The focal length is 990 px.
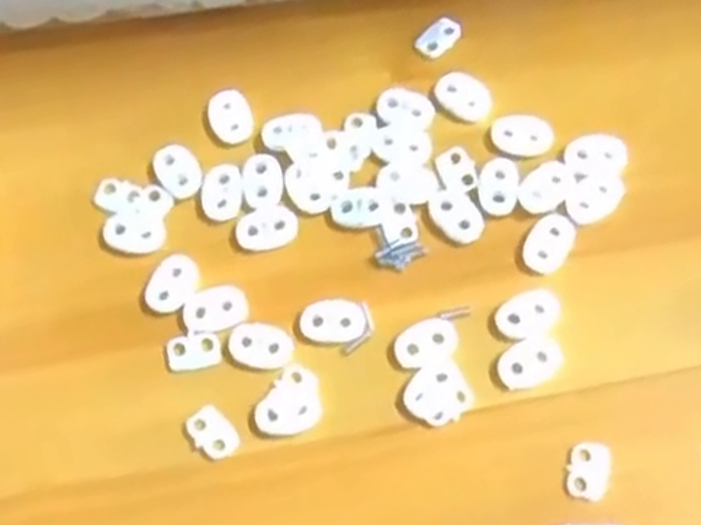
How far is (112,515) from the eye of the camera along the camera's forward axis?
1.132 feet

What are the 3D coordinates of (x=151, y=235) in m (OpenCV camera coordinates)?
(-0.075, -0.010, 0.379)

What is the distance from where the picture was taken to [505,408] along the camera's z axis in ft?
1.140

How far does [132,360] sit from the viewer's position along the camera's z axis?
1.200ft

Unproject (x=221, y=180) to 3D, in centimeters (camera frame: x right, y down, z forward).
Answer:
(-5.0, -3.1, 38.6)

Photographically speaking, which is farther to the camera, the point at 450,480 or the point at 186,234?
the point at 186,234

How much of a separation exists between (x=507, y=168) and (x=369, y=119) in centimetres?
5.7

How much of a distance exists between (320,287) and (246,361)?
38mm

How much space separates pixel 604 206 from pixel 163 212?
167 mm

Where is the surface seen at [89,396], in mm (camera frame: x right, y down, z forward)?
(-94, 49, 364)

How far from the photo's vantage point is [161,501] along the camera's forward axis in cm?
34.5

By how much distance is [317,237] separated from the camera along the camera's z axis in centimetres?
37.6

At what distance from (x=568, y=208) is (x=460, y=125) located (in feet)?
0.176

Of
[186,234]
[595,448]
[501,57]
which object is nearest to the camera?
[595,448]

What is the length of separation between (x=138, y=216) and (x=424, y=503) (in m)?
0.152

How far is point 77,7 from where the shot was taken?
390 millimetres

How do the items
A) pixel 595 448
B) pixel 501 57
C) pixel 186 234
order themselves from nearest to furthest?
pixel 595 448
pixel 186 234
pixel 501 57

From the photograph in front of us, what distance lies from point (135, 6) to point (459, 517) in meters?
0.228

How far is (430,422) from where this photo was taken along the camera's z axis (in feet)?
1.142

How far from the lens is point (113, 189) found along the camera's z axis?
0.388 metres

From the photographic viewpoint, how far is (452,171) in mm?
381

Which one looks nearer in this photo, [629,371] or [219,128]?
[629,371]

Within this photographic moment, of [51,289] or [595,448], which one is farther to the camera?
[51,289]
